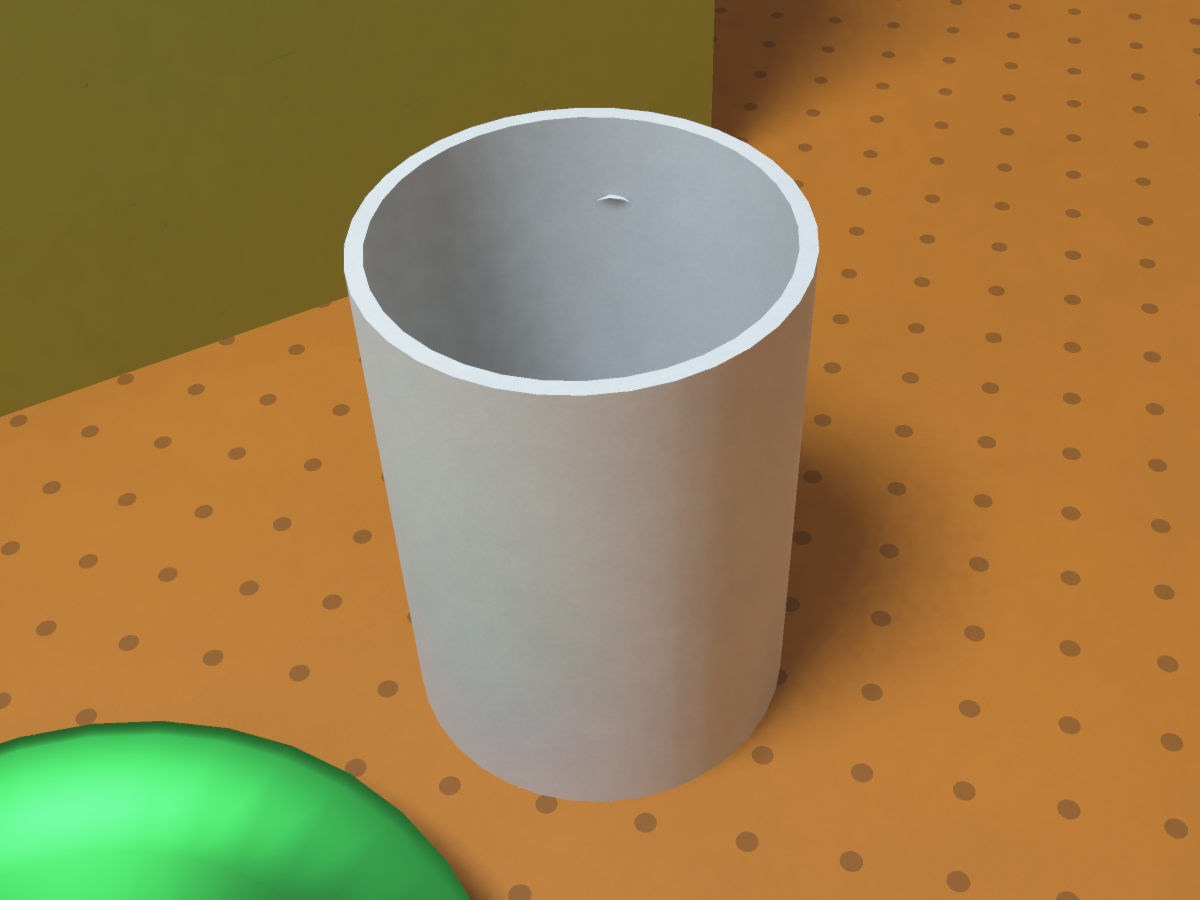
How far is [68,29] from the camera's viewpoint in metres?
0.310

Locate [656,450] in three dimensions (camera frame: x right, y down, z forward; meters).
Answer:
(0.008, 0.000, 0.215)

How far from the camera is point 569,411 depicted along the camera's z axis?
0.207 meters

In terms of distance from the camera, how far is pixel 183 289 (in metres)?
0.364

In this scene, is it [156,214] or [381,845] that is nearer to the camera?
[381,845]

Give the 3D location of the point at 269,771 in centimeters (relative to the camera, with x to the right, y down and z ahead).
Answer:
(-6.0, 5.8, 26.5)

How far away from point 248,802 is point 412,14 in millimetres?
188

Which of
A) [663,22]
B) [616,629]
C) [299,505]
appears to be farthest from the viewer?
[663,22]

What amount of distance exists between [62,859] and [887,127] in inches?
12.09

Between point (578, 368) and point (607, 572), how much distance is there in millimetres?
74

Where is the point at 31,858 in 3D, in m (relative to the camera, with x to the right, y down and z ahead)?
(-0.102, 0.073, 0.262)

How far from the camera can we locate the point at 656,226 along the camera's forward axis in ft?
0.883

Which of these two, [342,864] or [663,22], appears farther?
[663,22]

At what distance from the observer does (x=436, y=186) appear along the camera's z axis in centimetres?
25.3

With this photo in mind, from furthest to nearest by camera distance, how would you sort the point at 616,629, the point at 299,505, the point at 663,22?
the point at 663,22, the point at 299,505, the point at 616,629

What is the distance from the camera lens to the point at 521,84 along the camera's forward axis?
376 millimetres

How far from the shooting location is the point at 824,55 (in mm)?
472

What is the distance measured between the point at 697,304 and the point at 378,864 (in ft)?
0.383

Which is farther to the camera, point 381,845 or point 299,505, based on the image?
point 299,505

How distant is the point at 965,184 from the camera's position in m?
0.419

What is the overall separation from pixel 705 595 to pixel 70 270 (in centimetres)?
18.8

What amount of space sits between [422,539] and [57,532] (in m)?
0.129

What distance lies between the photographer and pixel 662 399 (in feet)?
0.683
